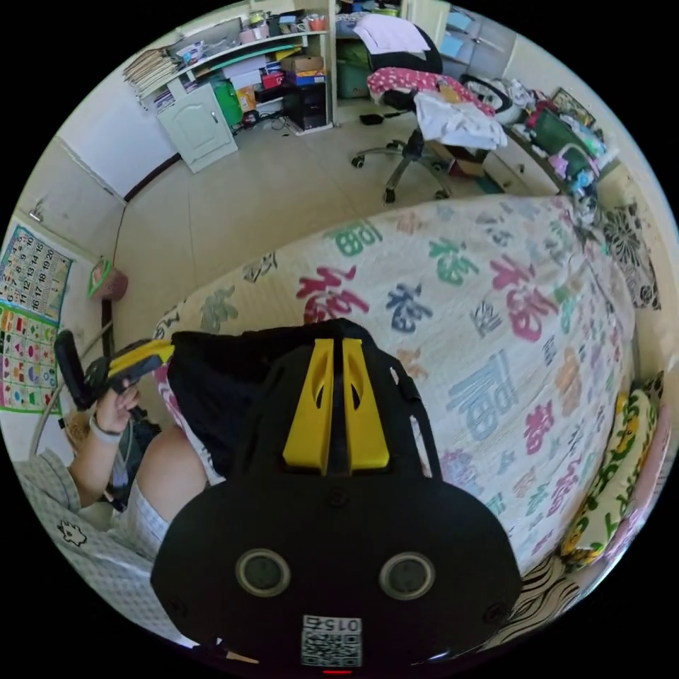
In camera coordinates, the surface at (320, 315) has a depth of 24.9 centimeters.
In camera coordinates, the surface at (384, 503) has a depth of 4.3 centimeters.
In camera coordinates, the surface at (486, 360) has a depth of 23.8 centimeters.
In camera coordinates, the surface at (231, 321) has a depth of 24.6 centimeters.
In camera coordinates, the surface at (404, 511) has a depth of 4.0 centimeters.
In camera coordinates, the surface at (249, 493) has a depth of 4.3 centimeters.
